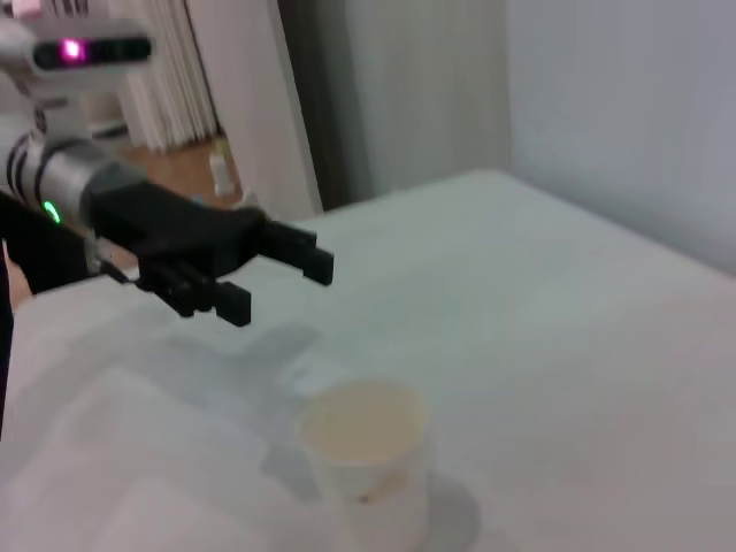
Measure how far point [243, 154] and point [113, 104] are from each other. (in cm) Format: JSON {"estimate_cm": 150}
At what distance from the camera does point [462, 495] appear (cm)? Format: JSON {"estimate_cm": 42}
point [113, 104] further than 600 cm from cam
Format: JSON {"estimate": false}
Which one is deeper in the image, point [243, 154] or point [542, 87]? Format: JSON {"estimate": "point [243, 154]"}
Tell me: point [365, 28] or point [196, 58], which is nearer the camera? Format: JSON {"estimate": "point [365, 28]"}
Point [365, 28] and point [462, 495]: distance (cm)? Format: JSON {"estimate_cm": 123}
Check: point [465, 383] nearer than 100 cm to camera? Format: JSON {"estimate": true}
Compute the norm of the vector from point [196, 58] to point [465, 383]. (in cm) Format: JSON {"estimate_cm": 296}
